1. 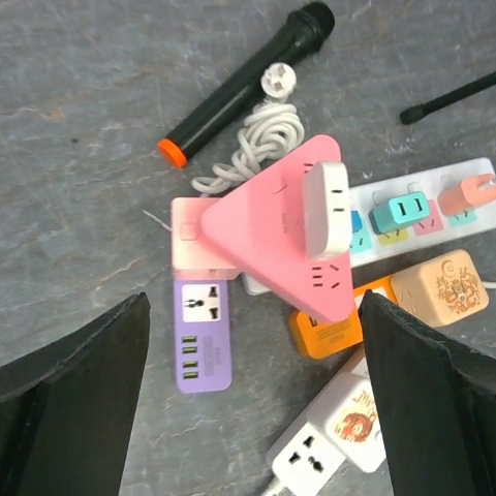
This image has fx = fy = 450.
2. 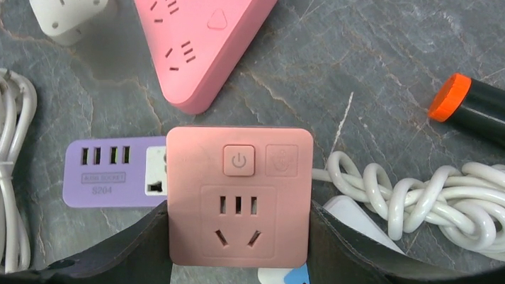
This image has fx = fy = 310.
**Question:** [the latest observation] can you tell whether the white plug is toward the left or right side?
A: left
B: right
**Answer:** A

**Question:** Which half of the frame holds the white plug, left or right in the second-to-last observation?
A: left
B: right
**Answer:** B

